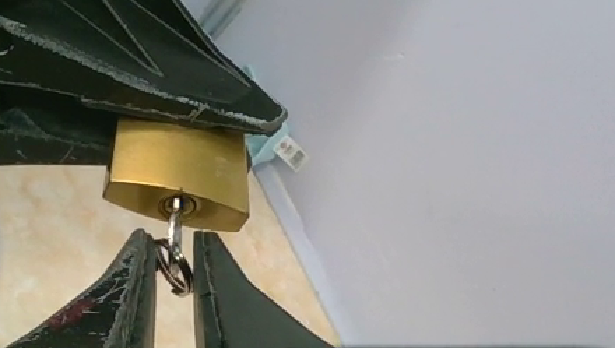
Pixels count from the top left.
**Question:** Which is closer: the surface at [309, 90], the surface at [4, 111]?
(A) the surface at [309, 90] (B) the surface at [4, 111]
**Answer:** (B) the surface at [4, 111]

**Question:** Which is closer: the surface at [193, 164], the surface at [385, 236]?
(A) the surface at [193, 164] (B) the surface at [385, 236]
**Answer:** (A) the surface at [193, 164]

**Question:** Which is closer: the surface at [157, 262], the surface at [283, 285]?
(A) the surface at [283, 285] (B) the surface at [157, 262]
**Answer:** (B) the surface at [157, 262]

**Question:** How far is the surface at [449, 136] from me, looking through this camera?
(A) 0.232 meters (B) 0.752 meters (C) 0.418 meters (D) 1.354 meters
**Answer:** (B) 0.752 meters

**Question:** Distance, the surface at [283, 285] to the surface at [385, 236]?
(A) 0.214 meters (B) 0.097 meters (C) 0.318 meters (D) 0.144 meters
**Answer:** (D) 0.144 meters

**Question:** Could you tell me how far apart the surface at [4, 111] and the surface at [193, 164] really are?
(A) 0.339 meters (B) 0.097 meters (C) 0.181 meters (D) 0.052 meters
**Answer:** (D) 0.052 meters

